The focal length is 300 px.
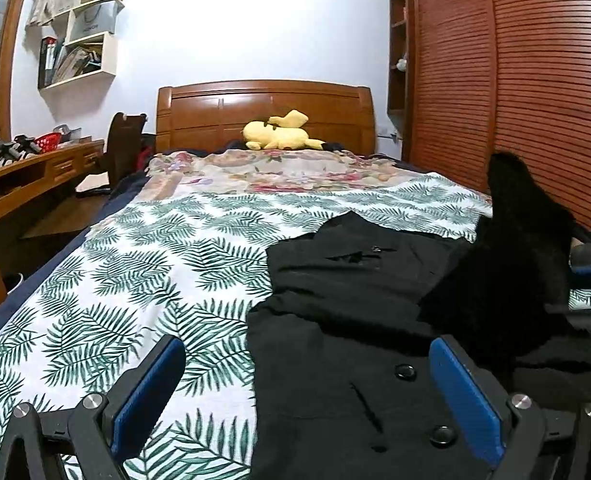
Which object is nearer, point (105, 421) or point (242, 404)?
point (105, 421)

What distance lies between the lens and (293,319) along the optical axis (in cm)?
33.3

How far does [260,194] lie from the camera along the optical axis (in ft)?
3.033

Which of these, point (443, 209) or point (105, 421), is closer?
point (105, 421)

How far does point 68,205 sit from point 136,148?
1.424 ft

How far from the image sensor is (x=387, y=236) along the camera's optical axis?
1.885 feet

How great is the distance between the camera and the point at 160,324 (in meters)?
0.326

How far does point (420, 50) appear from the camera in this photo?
140.7 centimetres

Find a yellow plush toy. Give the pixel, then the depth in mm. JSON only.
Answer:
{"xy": [280, 133], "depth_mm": 1572}

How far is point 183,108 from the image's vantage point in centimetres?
158.9

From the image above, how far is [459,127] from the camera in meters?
1.209

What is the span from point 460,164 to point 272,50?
1339 mm

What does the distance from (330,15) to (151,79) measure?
1256 mm

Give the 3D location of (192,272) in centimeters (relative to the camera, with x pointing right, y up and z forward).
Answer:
(-16.4, -5.0, 45.1)

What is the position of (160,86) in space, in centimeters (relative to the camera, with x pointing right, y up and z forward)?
(-85.5, 98.0, 157.1)

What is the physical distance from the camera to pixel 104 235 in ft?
2.022

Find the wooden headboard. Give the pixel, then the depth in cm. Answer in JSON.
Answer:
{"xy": [266, 111], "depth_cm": 169.6}

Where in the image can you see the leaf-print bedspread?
(160, 279)

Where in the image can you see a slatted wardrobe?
[531, 78]

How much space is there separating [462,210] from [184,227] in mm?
750

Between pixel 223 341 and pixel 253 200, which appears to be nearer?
pixel 223 341

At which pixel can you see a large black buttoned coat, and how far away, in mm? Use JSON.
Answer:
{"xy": [353, 367], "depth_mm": 271}
